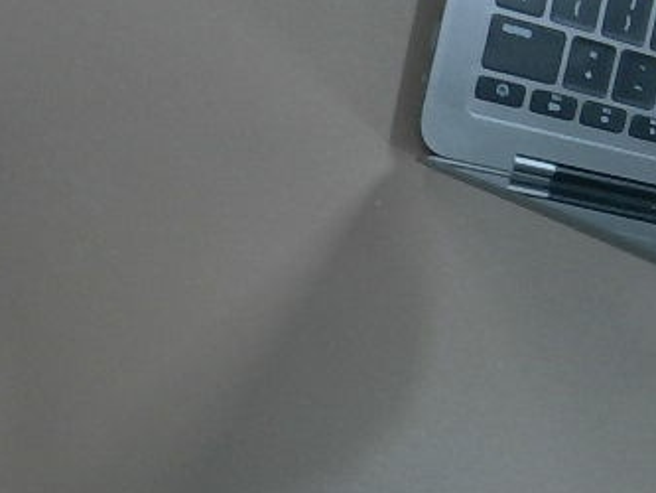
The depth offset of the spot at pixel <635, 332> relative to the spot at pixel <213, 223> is 59 millimetres.
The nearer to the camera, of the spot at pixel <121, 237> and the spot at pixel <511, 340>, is the spot at pixel <121, 237>.
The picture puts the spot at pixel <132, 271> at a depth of 253 millimetres.
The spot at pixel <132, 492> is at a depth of 263 millimetres.
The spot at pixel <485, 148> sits 277 millimetres from the camera.
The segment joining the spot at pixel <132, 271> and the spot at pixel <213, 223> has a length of 26 millimetres.
